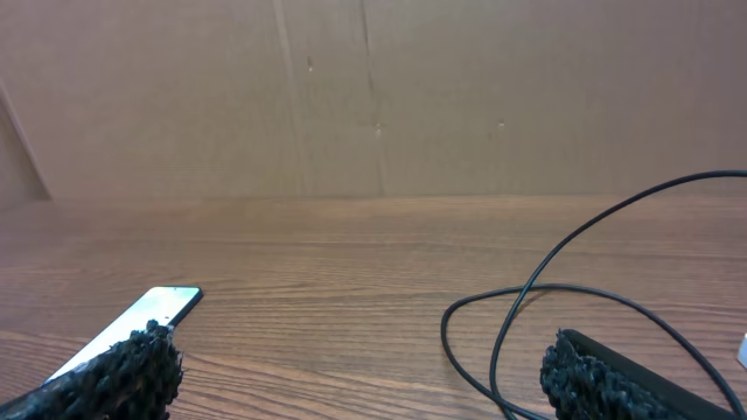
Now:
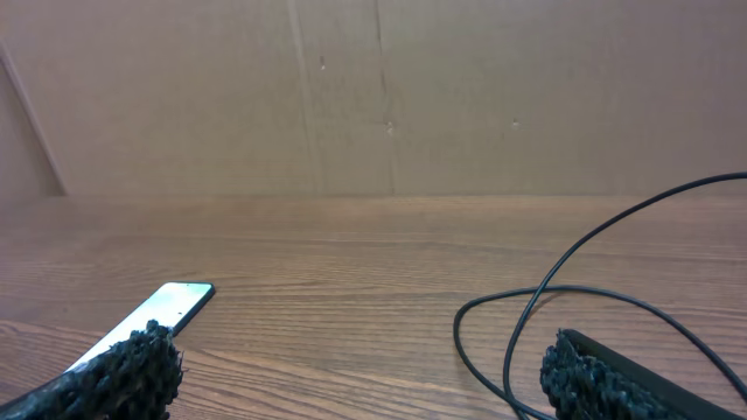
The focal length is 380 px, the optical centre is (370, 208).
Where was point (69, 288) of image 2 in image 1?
[53, 294]
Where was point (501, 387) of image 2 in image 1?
[487, 386]
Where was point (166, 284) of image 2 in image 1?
[153, 288]
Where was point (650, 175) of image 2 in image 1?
[634, 174]
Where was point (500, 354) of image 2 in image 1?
[486, 352]
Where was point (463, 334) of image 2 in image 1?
[451, 333]
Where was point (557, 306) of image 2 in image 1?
[543, 304]
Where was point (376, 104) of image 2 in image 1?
[364, 105]
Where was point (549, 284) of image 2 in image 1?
[535, 282]
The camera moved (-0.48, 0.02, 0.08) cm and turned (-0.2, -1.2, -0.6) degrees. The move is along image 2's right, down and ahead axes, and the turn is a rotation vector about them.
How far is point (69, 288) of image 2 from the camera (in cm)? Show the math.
Match in image 1: (53, 294)
Lens distortion: small
With the camera's turn undone = (53, 294) rotated by (0.2, 1.2, 0.6) degrees = (66, 288)
Shift in x = 66 - 69 = -3 px, too small to triangulate
Depth by eye ≈ 50.8 cm
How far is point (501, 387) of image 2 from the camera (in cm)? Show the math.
Match in image 1: (487, 386)
Lens distortion: small
With the camera's turn undone = (487, 386) rotated by (0.2, 1.2, 0.6) degrees = (494, 387)
Shift in x = 494 - 501 = -7 px, too small to triangulate
Depth by eye ≈ 28.9 cm
